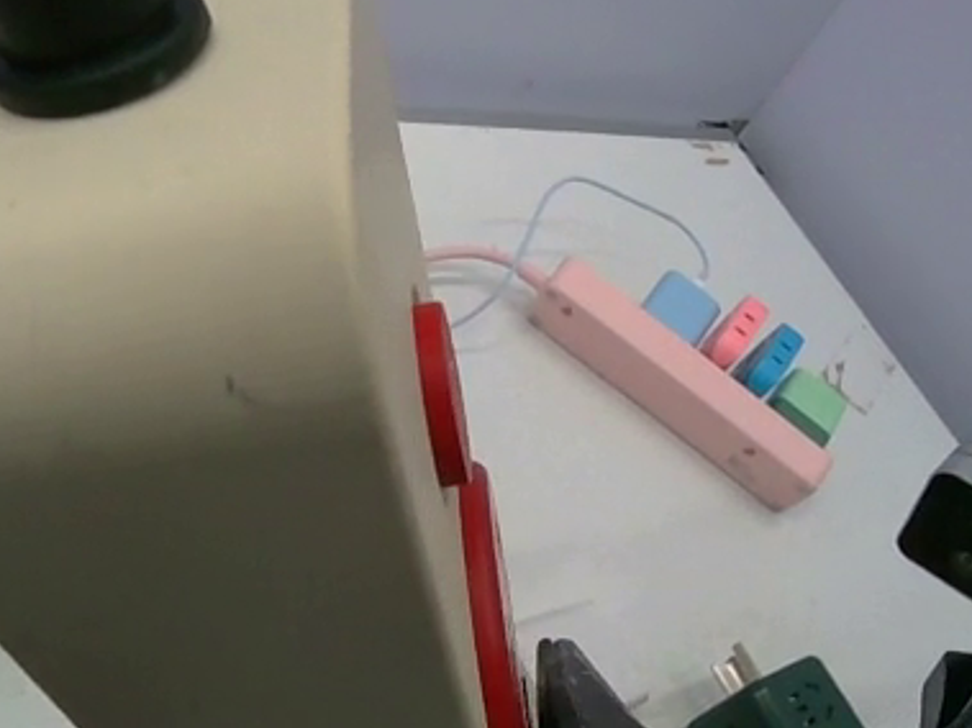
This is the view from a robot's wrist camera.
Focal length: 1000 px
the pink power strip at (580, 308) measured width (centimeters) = 4
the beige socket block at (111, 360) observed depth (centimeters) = 5
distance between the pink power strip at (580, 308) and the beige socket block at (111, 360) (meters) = 0.55
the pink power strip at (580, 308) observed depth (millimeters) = 583
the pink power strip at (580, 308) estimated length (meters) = 0.20
